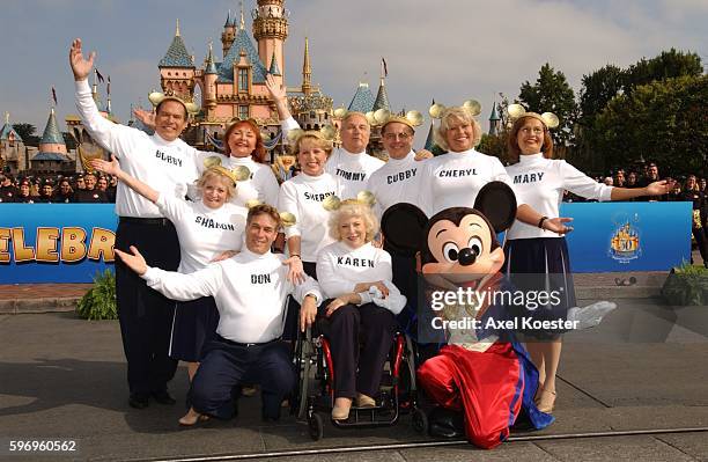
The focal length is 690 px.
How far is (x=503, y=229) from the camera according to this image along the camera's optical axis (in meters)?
4.40

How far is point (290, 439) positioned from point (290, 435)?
0.07 m

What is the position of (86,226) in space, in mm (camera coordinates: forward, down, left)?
(9781, -65, 3787)

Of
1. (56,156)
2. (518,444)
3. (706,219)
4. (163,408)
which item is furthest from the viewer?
(56,156)

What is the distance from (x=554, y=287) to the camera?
4.57 metres

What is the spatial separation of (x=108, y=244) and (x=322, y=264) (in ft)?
20.6

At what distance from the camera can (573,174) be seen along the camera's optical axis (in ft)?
15.4

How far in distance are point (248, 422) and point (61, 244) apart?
642 centimetres

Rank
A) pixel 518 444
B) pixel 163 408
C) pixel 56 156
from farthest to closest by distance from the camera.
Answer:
pixel 56 156 > pixel 163 408 > pixel 518 444

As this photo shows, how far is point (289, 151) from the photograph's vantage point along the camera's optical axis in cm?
511

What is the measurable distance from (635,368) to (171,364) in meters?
3.76

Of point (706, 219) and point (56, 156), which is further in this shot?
point (56, 156)

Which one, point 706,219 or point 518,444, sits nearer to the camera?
point 518,444

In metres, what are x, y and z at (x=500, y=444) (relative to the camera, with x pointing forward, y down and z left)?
(3.98, 1.22, -0.84)

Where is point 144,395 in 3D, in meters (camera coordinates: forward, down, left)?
(4.83, 1.15, 1.47)

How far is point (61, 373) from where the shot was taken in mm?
5738

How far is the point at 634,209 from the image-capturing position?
1062 cm

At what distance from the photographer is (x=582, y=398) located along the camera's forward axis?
16.1 ft

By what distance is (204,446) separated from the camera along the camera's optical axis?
396 centimetres

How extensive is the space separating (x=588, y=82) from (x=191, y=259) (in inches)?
2617

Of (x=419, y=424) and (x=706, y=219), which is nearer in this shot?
(x=419, y=424)

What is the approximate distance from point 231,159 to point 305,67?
232 ft

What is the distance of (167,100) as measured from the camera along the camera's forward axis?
16.3 ft
